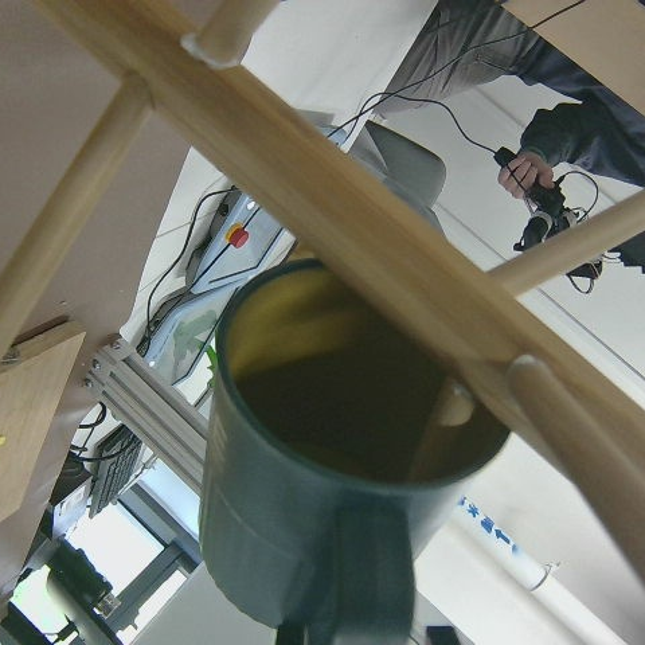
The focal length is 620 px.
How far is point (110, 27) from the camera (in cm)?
15.4
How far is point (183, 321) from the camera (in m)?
1.03
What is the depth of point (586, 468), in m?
0.10
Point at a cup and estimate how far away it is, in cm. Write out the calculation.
Pixel: (317, 513)
Opposite edges: (213, 410), (441, 524)
Size in the image = sqrt((441 - 213)^2 + (524 - 410)^2) = 255 px
Actual size ≈ 5.7 cm
Depth = focal length * actual size / size in the image = 620 * 5.7 / 255 = 13.9 cm
